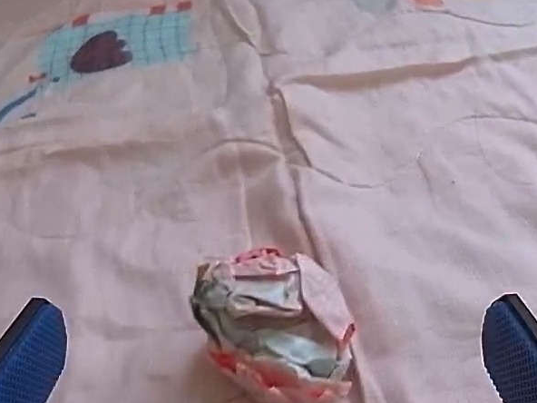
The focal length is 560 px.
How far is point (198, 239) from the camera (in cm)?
23.7
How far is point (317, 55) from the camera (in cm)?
33.0
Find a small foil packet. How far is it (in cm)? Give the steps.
Location: (275, 316)
Opposite edges: (207, 353), (347, 307)
Size in the image = √((347 − 207)² + (353 − 307)²) = 147 px
Real size ≈ 4.8 cm
Distance from the camera = focal length × real size / size in the image = 560 × 4.8 / 147 = 18.3 cm
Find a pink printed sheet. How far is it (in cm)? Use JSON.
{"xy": [451, 83], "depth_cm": 29.7}
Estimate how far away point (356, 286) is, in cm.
20.6
